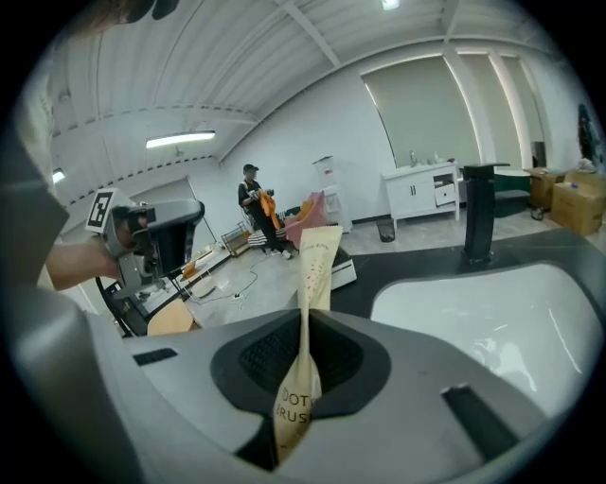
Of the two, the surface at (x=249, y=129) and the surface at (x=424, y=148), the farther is the surface at (x=249, y=129).
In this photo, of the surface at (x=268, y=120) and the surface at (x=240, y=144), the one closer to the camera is the surface at (x=268, y=120).
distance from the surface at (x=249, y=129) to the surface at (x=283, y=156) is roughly 1.1 m
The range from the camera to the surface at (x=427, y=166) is 1.4 m.
